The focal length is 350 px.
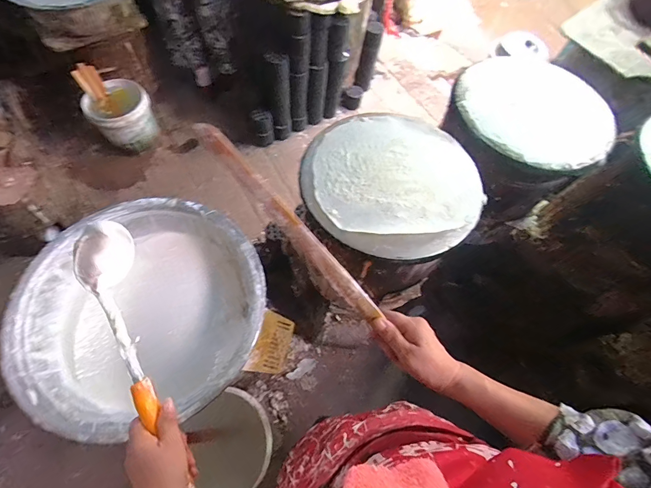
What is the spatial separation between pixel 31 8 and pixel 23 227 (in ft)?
2.95

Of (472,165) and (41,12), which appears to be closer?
(472,165)

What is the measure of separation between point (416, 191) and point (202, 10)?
154.2cm

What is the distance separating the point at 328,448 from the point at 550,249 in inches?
38.36

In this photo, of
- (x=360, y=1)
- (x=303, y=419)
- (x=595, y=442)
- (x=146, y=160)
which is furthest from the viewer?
(x=146, y=160)

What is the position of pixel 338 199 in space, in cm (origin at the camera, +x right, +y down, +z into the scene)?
(2.6, -9.1, 71.3)

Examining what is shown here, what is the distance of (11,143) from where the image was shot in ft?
4.01

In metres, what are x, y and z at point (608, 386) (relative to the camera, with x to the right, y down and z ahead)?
(0.942, 0.475, 1.199)

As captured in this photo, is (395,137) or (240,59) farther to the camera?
(240,59)

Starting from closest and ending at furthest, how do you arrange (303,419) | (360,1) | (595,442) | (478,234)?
(595,442) → (478,234) → (303,419) → (360,1)

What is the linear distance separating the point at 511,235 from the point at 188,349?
105.8 cm

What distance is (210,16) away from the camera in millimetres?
1626

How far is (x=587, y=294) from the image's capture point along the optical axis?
124.1 centimetres

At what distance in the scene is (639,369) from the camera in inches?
41.10

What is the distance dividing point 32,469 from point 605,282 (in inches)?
80.88

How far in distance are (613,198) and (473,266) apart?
560mm

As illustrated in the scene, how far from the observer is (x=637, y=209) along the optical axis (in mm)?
947

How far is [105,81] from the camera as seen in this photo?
1.64 meters

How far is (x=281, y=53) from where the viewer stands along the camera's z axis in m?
1.57

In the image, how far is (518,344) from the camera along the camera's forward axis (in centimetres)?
158.7

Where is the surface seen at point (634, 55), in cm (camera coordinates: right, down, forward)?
(91.4, -55.9, 104.7)

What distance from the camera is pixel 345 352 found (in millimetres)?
1421

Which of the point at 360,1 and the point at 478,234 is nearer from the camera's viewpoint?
the point at 478,234
